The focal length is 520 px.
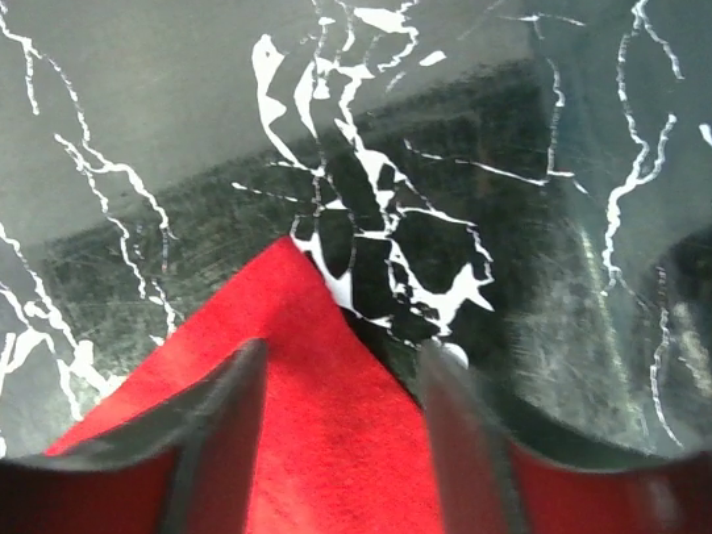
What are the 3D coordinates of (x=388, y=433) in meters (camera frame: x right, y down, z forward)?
(0.010, 0.051, 0.156)

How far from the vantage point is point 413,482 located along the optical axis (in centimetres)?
15.8

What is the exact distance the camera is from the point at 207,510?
0.085 meters

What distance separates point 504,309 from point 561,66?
0.214 ft

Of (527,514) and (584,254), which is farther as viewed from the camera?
(584,254)

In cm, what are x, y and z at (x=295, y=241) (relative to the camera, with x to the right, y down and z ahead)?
(-1.8, -0.7, 15.0)

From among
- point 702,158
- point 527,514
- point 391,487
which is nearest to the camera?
point 527,514

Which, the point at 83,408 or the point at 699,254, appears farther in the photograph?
the point at 83,408

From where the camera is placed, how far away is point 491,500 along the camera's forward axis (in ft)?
0.253

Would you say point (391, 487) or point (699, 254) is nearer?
point (699, 254)

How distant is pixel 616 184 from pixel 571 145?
0.052ft

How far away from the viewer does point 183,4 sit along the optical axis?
0.141 metres

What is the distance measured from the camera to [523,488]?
0.064 m

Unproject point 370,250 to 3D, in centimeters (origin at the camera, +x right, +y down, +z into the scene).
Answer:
(0.4, -0.5, 14.8)

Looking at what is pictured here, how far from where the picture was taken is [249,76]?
14.2 centimetres

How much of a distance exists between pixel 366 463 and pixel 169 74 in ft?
0.423

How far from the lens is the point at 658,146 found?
0.436ft

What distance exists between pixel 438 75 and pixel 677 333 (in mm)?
96

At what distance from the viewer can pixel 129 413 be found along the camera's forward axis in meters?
0.168

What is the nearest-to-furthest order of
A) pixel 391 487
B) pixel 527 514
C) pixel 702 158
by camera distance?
pixel 527 514, pixel 702 158, pixel 391 487

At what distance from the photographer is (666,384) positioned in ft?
0.476

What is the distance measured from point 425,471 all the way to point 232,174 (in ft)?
0.350

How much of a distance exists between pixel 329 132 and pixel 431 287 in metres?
0.052
